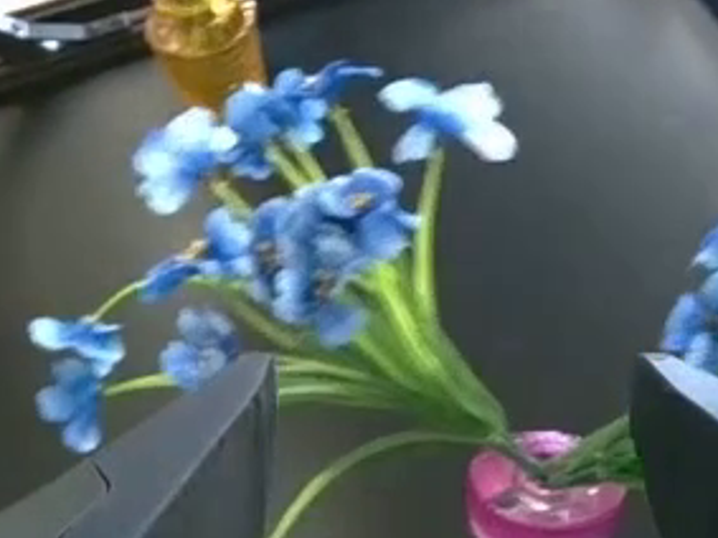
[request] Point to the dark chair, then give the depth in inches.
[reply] I can't find the dark chair in this picture.
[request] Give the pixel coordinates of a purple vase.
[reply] (549, 498)
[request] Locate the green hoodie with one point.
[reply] I don't see a green hoodie.
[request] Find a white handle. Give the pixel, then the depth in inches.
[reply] I don't see a white handle.
